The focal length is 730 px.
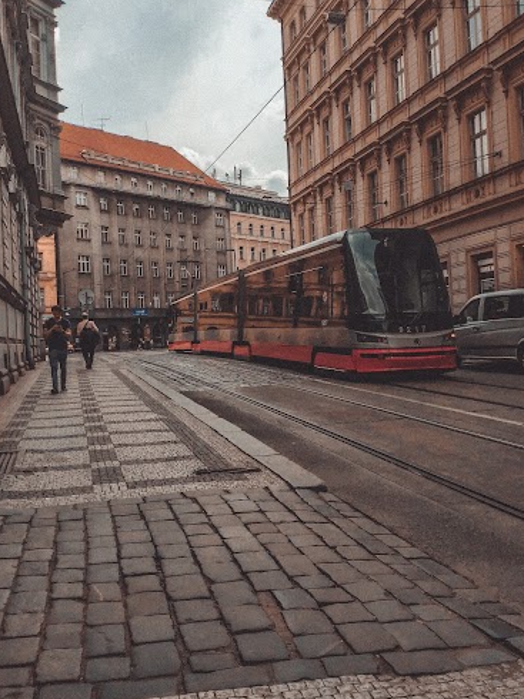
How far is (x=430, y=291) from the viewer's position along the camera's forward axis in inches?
561

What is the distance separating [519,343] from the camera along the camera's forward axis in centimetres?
1551

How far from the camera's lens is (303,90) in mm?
39518

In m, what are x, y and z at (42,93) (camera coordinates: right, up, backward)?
(-9.39, 10.95, -31.04)

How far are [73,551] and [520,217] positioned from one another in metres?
19.4

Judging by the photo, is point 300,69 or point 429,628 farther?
point 300,69

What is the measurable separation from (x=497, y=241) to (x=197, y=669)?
69.4 feet

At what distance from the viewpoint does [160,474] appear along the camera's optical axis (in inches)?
229

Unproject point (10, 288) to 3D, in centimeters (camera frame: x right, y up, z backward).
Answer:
(-554, 135, -1625)

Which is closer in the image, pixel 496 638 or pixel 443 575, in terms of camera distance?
pixel 496 638

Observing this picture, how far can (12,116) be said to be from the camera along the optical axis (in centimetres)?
1730

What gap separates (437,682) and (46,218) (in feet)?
103

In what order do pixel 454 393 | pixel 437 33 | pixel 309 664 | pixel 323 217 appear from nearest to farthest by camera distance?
1. pixel 309 664
2. pixel 454 393
3. pixel 437 33
4. pixel 323 217

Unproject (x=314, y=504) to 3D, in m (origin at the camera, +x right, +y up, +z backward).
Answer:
(0.36, -1.04, -4.96)

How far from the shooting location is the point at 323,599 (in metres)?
3.26

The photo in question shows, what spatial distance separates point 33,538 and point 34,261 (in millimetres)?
25632

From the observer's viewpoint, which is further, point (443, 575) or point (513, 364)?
point (513, 364)

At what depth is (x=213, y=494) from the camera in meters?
5.15

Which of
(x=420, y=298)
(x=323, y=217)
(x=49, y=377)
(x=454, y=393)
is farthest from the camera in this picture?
(x=323, y=217)

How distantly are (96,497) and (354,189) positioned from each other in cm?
2904

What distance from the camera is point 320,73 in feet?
121

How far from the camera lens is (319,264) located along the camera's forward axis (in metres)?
16.1

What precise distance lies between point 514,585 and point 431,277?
11228 mm
